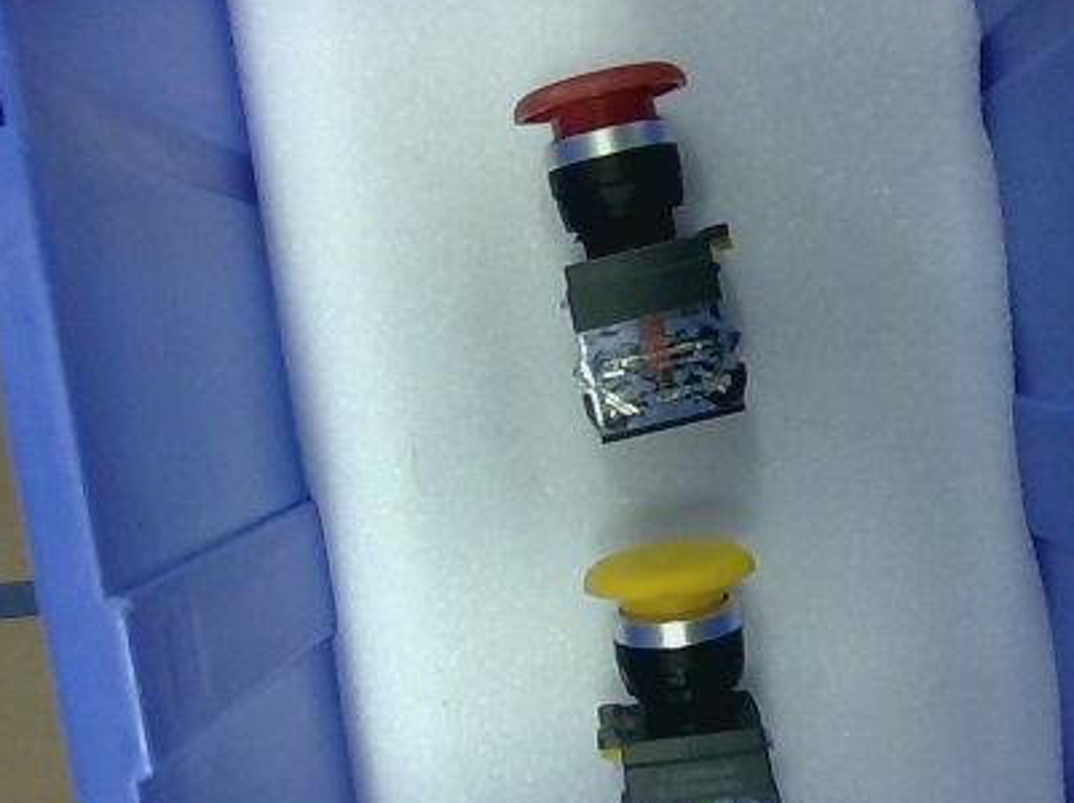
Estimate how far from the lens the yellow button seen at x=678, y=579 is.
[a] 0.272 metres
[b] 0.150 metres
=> [a] 0.272 metres
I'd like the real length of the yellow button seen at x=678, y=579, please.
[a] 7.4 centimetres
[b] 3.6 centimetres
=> [b] 3.6 centimetres
